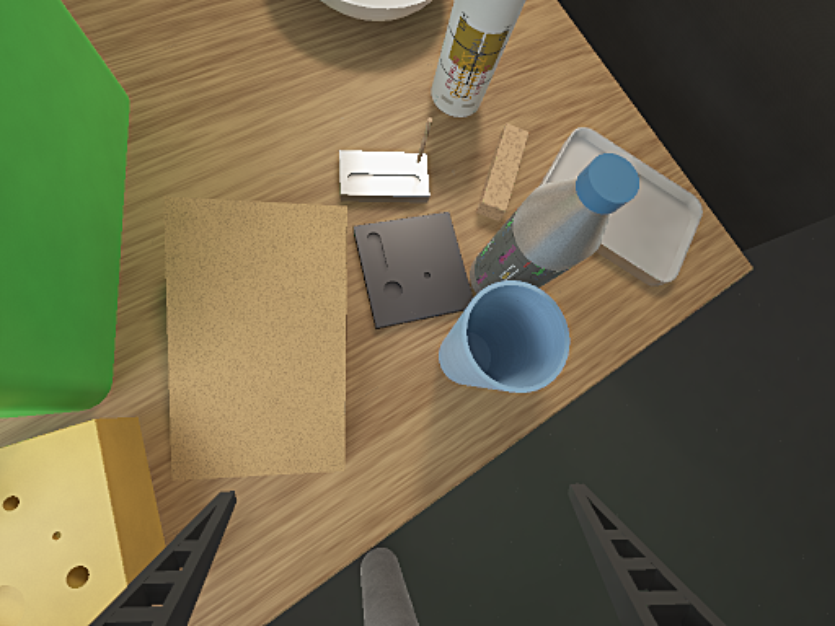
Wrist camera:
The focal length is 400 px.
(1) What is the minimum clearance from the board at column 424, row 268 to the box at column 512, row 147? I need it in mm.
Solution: 29 millimetres
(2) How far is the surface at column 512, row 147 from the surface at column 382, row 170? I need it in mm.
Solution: 131 millimetres
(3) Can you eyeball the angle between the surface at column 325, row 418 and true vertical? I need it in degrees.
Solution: 72 deg
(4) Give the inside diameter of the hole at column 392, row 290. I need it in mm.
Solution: 17 millimetres
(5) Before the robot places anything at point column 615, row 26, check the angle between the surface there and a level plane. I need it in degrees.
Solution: 90 deg
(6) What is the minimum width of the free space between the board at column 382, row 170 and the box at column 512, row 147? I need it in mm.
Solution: 48 millimetres
